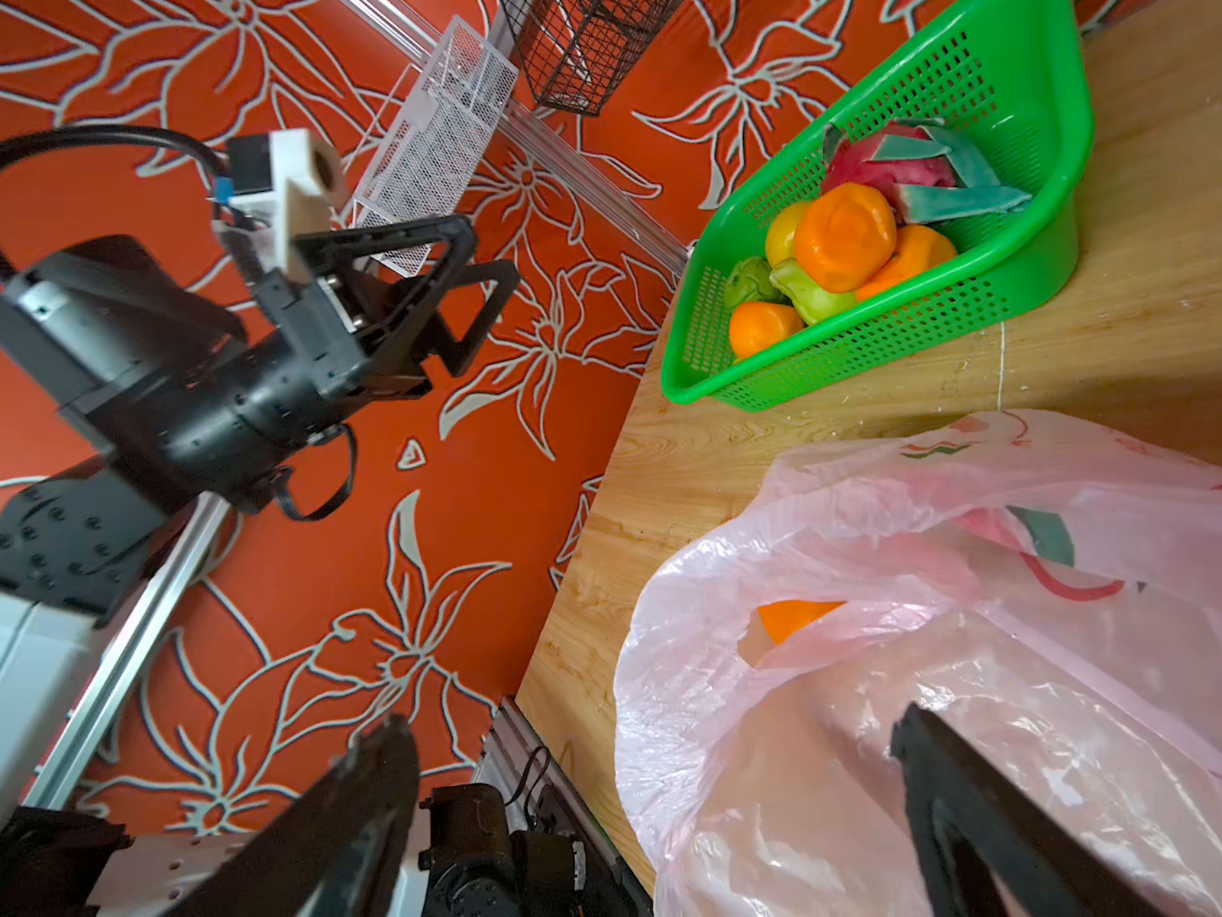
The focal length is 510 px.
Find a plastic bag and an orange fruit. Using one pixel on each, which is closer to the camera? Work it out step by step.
Plastic bag: at (1132, 670), depth: about 23.9 cm
Orange fruit: at (761, 322), depth: about 49.7 cm
Comparison: 23.9 < 49.7
Closer to the camera: plastic bag
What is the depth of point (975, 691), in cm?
28.5
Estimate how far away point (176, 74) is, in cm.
58.3
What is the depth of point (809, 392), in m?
0.49
